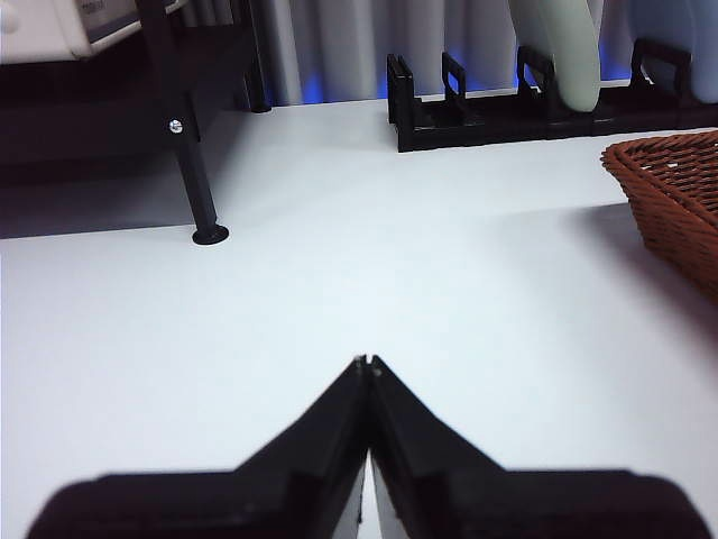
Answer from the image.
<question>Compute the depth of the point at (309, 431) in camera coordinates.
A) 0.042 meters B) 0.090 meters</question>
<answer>B)</answer>
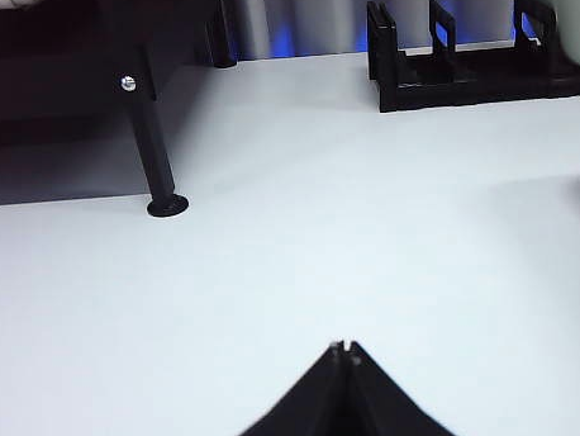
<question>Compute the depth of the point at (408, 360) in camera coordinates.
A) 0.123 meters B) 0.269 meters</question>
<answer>B)</answer>
